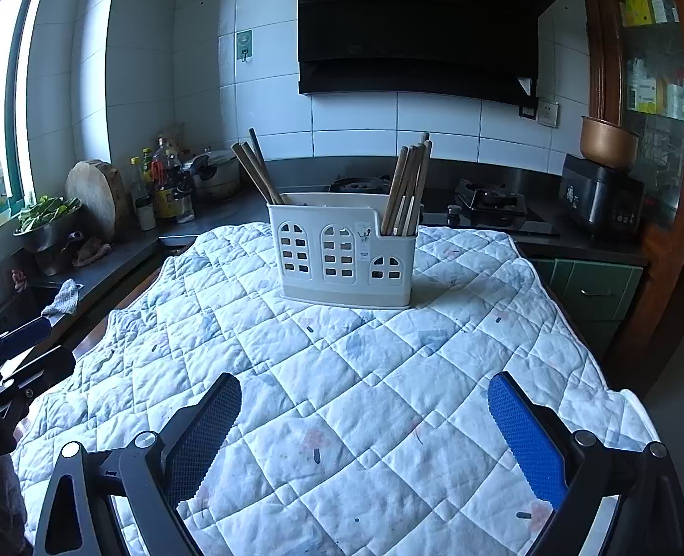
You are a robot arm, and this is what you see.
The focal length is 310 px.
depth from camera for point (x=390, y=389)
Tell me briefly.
Its depth is about 29.9 cm.

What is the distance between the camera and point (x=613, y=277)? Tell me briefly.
Somewhere near 66.0 cm.

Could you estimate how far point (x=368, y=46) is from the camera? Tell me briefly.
Approximately 85.2 cm.

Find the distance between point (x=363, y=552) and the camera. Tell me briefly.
About 15.4 cm.

